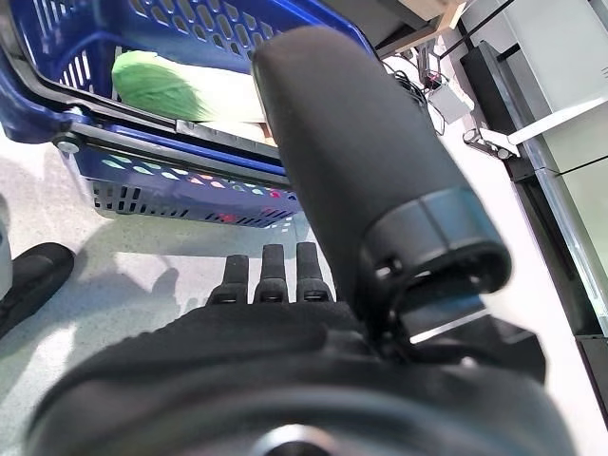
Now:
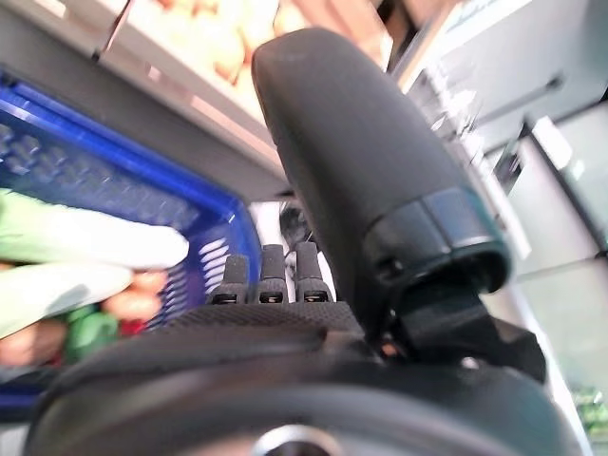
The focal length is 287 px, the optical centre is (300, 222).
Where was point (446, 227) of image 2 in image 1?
on the gripper
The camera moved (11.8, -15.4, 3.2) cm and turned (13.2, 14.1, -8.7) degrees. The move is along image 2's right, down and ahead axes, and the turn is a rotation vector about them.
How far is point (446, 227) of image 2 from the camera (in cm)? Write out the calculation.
Match in image 1: it moves with the camera, so can't triangulate
Depth by eye ≈ 5.4 cm
